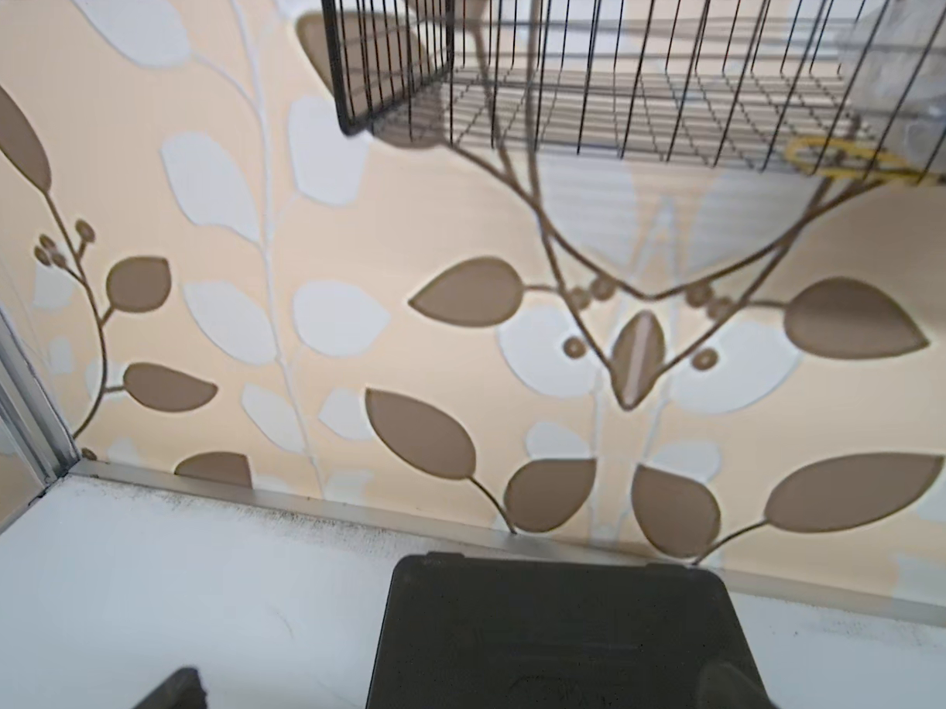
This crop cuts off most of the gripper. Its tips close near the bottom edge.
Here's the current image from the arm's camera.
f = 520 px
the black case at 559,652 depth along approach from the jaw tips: 16 centimetres
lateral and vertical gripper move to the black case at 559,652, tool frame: Right by 7 centimetres / down by 18 centimetres
